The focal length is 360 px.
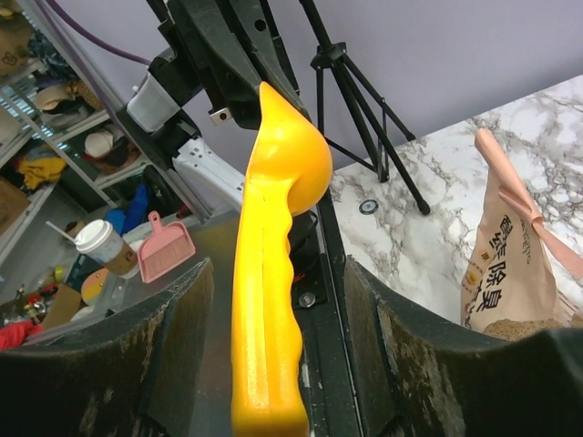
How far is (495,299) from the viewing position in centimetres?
30.1

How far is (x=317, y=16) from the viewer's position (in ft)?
1.821

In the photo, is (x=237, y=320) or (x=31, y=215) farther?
(x=31, y=215)

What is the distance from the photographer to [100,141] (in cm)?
225.3

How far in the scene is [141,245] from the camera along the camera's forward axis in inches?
35.78

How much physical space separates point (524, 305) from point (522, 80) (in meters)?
0.706

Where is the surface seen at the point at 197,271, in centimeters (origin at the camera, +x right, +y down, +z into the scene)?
(-3.5, 1.8, 12.8)

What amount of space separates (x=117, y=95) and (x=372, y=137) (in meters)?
0.519

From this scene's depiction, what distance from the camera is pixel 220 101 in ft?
0.957

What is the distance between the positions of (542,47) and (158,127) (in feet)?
2.547

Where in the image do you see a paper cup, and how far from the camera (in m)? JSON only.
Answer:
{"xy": [96, 241], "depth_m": 0.793}

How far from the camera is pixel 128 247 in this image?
0.873m

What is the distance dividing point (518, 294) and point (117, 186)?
108.29 inches

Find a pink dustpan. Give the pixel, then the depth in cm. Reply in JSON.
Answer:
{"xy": [164, 250], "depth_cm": 87.9}

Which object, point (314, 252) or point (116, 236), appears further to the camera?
point (116, 236)

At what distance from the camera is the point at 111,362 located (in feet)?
0.207

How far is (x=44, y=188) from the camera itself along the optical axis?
2257 millimetres

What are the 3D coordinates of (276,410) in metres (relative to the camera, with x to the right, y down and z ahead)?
(-0.005, 0.052, 0.098)

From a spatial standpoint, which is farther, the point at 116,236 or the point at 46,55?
the point at 46,55
